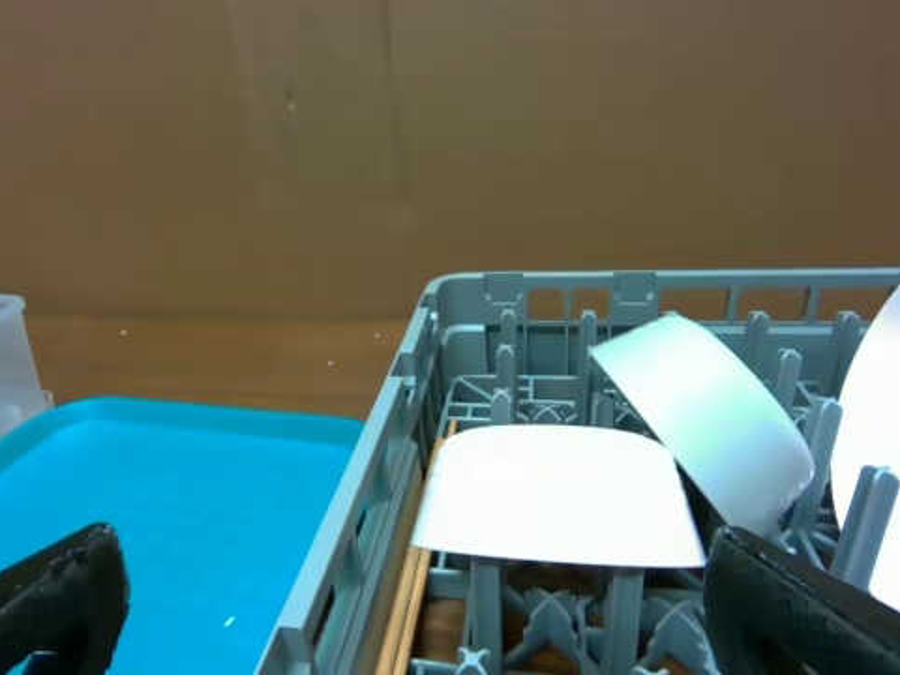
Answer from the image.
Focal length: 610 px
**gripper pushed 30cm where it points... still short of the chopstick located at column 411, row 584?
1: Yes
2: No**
2: No

